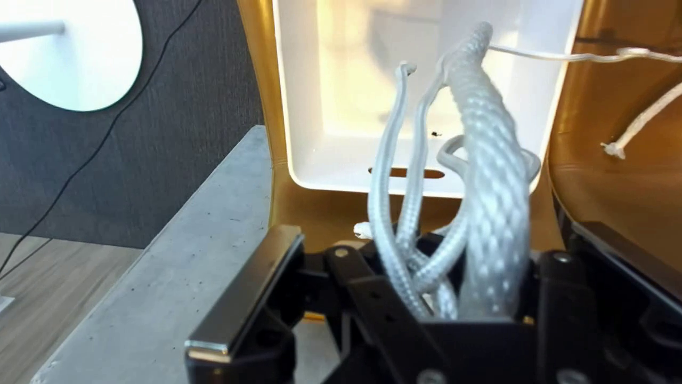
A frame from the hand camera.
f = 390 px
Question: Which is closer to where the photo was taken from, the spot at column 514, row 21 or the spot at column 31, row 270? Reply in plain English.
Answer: The spot at column 514, row 21 is closer.

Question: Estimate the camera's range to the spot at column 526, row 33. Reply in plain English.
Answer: About 48 centimetres.

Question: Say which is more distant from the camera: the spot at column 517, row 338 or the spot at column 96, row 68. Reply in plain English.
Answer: That's the spot at column 96, row 68.

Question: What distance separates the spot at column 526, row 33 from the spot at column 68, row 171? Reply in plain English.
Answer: 168 centimetres or so.

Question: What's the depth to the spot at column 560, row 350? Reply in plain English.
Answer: Around 8 centimetres.

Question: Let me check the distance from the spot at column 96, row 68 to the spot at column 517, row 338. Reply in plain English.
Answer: ~157 centimetres

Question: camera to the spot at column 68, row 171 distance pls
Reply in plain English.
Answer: I'd say 154 centimetres.

